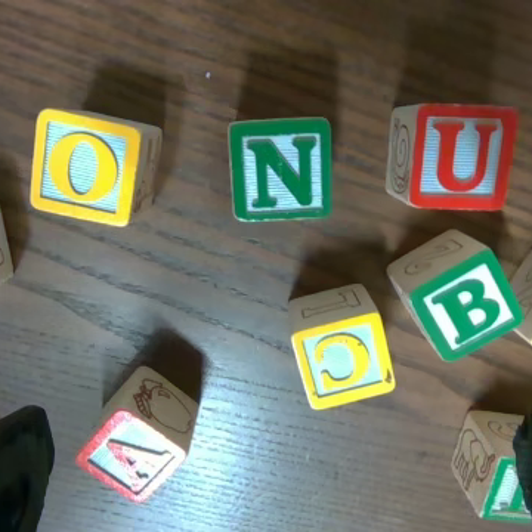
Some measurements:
Tell me how far into the scene the yellow cube located at 96,149 sits, measured from the camera.

about 138 millimetres

i wonder if the red-lettered cube located at 451,145 is wider than 20 millimetres

yep

How wide does the green-lettered block located at 281,148 measure?

about 29 millimetres

